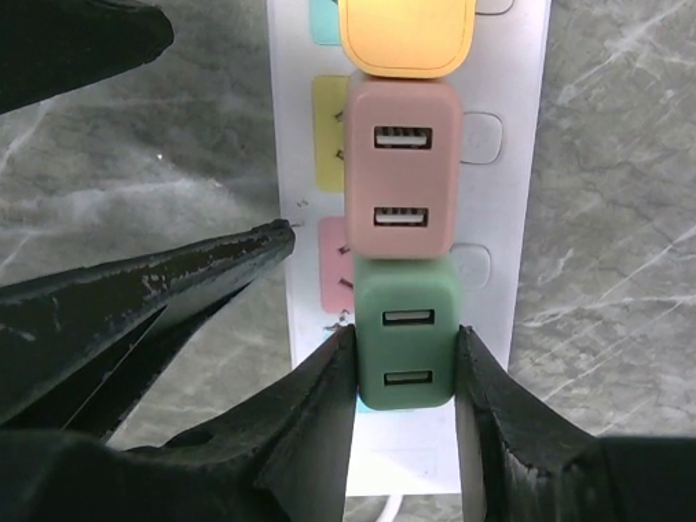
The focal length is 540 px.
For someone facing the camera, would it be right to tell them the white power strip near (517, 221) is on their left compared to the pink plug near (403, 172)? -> yes
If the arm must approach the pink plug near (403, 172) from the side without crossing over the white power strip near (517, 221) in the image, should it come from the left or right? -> left
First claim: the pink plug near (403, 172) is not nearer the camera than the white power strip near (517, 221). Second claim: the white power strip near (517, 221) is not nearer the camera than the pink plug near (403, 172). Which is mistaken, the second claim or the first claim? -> the first claim
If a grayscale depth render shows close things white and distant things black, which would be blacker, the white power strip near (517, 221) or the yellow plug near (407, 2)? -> the white power strip
